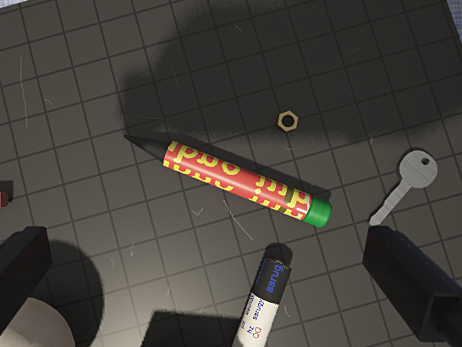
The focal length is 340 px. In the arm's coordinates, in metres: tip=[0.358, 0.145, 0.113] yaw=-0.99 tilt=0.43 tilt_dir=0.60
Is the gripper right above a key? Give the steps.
Key: at (407, 179)
Where the gripper would land: (208, 227)
Gap right in the picture ~ 0.102 m
Gap up in the picture ~ 0.025 m
Picture right, in the arm's axes = (cos(yaw), sin(yaw)) = (cos(-0.99), sin(-0.99)) = (0.549, -0.836)
Picture up, in the arm's axes = (-sin(yaw), cos(yaw)) = (0.836, 0.549)
Move = gap right * picture right + gap up * picture up = 0.102 * (0.549, -0.836) + 0.025 * (0.836, 0.549) = (0.077, -0.072) m
Goal = tip + move = (0.358, 0.145) + (0.077, -0.072) = (0.435, 0.073) m
Distance to move = sqrt(0.077**2 + (-0.072)**2) = 0.105 m
Lined up (within 0.02 m)? 0.105 >= 0.02, so no
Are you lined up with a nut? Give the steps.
Nut: at (291, 117)
Where the gripper would land: (208, 227)
Gap right in the picture ~ 0.044 m
Gap up in the picture ~ 0.057 m
Picture right, in the arm's axes = (cos(yaw), sin(yaw)) = (cos(-0.99), sin(-0.99)) = (0.549, -0.836)
Picture up, in the arm's axes = (-sin(yaw), cos(yaw)) = (0.836, 0.549)
Move = gap right * picture right + gap up * picture up = 0.044 * (0.549, -0.836) + 0.057 * (0.836, 0.549) = (0.072, -0.005) m
Goal = tip + move = (0.358, 0.145) + (0.072, -0.005) = (0.430, 0.140) m
Distance to move = sqrt(0.072**2 + (-0.005)**2) = 0.072 m
Lined up (within 0.02 m)? 0.072 >= 0.02, so no
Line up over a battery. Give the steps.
Battery: at (260, 313)
Where the gripper would land: (208, 227)
Gap right in the picture ~ 0.025 m
Gap up in the picture ~ -0.039 m
Picture right, in the arm's axes = (cos(yaw), sin(yaw)) = (cos(-0.99), sin(-0.99)) = (0.549, -0.836)
Picture up, in the arm's axes = (-sin(yaw), cos(yaw)) = (0.836, 0.549)
Move = gap right * picture right + gap up * picture up = 0.025 * (0.549, -0.836) + (-0.039) * (0.836, 0.549) = (-0.019, -0.042) m
Goal = tip + move = (0.358, 0.145) + (-0.019, -0.042) = (0.339, 0.103) m
Distance to move = sqrt((-0.019)**2 + (-0.042)**2) = 0.046 m
Lined up already (within 0.02 m)? 0.046 >= 0.02, so no
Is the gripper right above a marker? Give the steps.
Marker: at (237, 180)
Where the gripper would land: (208, 227)
Gap right in the picture ~ 0.015 m
Gap up in the picture ~ 0.024 m
Picture right, in the arm's axes = (cos(yaw), sin(yaw)) = (cos(-0.99), sin(-0.99)) = (0.549, -0.836)
Picture up, in the arm's axes = (-sin(yaw), cos(yaw)) = (0.836, 0.549)
Move = gap right * picture right + gap up * picture up = 0.015 * (0.549, -0.836) + 0.024 * (0.836, 0.549) = (0.028, 0.001) m
Goal = tip + move = (0.358, 0.145) + (0.028, 0.001) = (0.386, 0.146) m
Distance to move = sqrt(0.028**2 + 0.001**2) = 0.028 m
Lined up (within 0.02 m)? 0.028 >= 0.02, so no
